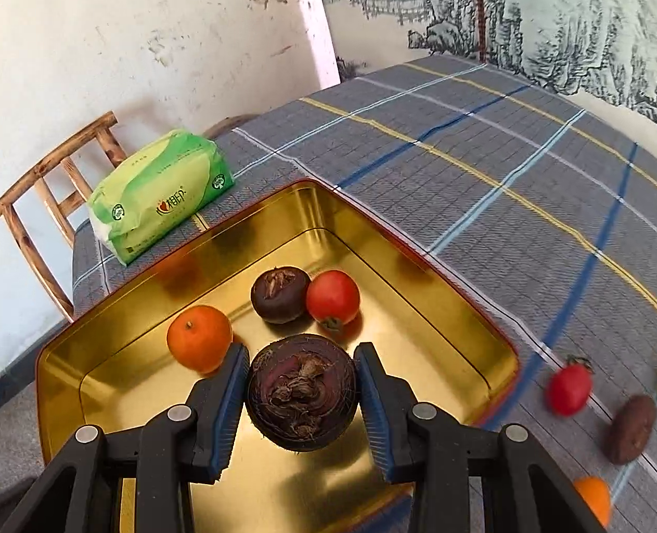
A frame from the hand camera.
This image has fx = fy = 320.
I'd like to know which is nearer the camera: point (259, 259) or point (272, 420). Point (272, 420)
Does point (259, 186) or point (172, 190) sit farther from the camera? Point (259, 186)
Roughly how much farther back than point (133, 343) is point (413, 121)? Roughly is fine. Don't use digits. Thirteen centimetres
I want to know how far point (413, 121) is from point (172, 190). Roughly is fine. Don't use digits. Twenty-seven centimetres
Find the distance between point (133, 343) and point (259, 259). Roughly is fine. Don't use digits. Twelve centimetres
